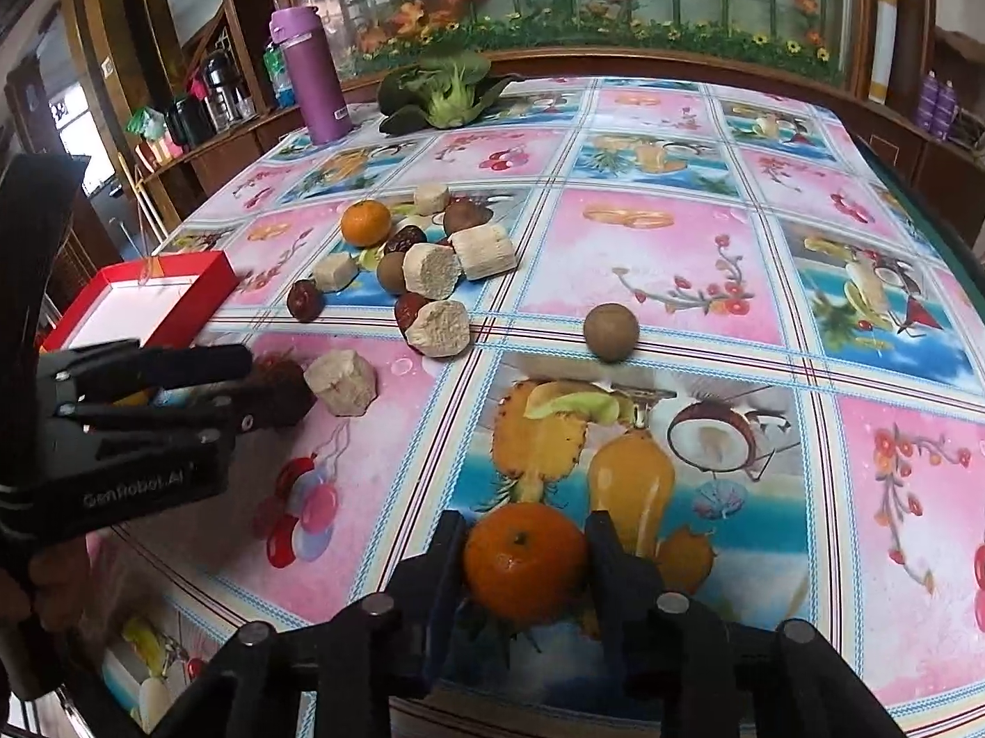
1. To bring the small brown round fruit @ (609, 325) to the purple bottle @ (319, 87), should the robot move it toward the left or the right side of the image?
A: right
B: left
B: left
2. How should the orange fruit @ (524, 554) be displaced, using the camera's left/right, up/down and forward/back directions, so that it sits where the small brown round fruit @ (609, 325) is?
A: right 3.1cm / up 6.5cm / forward 6.0cm
B: left 3.1cm / up 6.5cm / forward 6.0cm
C: left 3.1cm / down 6.5cm / forward 6.0cm
D: right 3.1cm / down 6.5cm / forward 6.0cm
A: right 3.1cm / up 6.5cm / forward 6.0cm
3. To head to the purple bottle @ (319, 87), should the small brown round fruit @ (609, 325) move down or up in the image?
A: up
B: down
A: up
4. Relative to the small brown round fruit @ (609, 325), is the purple bottle @ (319, 87) closer to or farther from the camera?
A: closer
B: farther
B: farther
5. Is the orange fruit @ (524, 554) too wide to fit in a gripper that opens to 2cm?
A: No
B: Yes
B: Yes
6. Is the small brown round fruit @ (609, 325) too wide for the fingers, given they open to 5cm?
A: Yes
B: No
B: No
